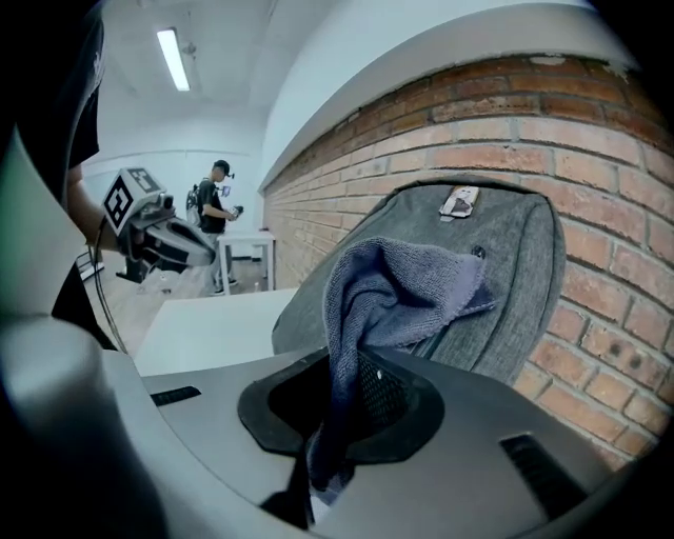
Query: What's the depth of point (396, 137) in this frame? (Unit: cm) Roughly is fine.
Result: 35cm
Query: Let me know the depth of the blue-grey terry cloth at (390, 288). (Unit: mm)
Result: 110mm
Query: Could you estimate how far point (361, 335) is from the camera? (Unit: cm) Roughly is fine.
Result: 10cm
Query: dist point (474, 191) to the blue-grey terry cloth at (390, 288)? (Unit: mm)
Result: 206mm
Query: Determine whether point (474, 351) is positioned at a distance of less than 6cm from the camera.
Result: no
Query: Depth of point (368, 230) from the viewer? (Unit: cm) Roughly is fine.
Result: 25cm
